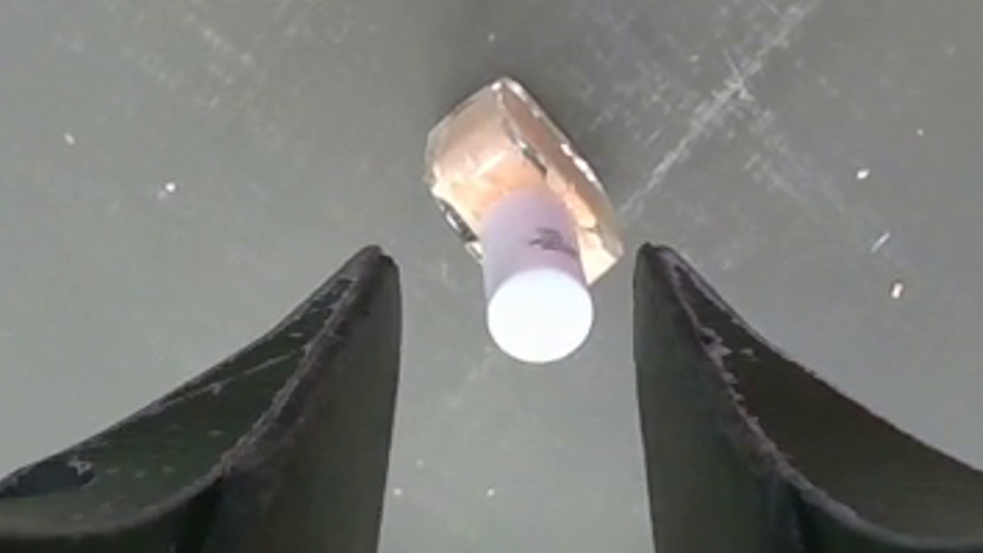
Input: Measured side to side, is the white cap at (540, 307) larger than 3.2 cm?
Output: No.
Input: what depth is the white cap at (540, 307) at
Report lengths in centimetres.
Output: 15.7
